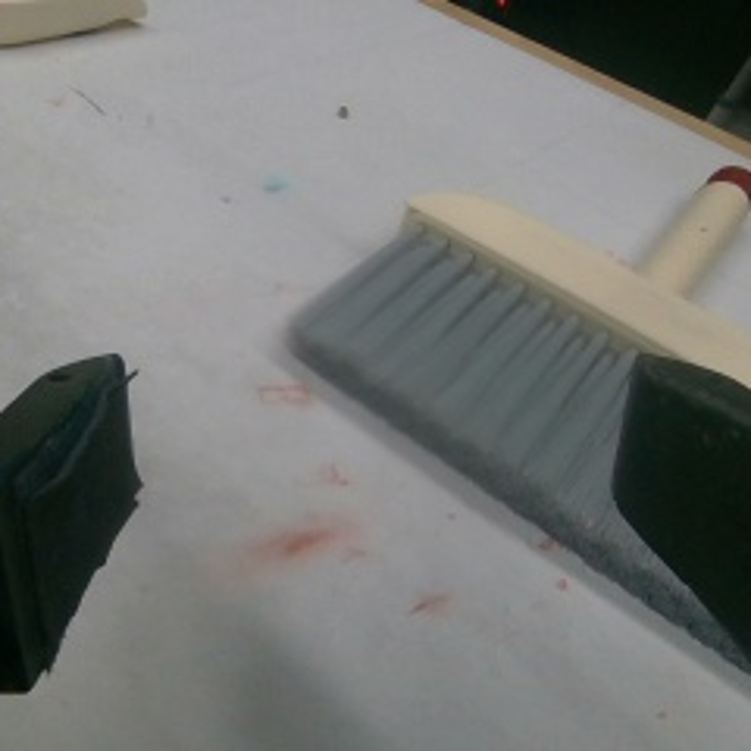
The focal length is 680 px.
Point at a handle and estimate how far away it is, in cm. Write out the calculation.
Location: (680, 261)
Opposite edges: (683, 214), (725, 246)
Apparent span = √((725 − 683)² + (246 − 214)²) = 53 px
Actual span ≈ 2.0 cm
Distance = focal length × actual span / apparent span = 680 × 2.0 / 53 = 25.7 cm
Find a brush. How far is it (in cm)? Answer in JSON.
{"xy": [480, 333], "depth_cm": 19.7}
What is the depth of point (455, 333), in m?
0.196
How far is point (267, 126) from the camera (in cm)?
28.9
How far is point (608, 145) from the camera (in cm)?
35.4
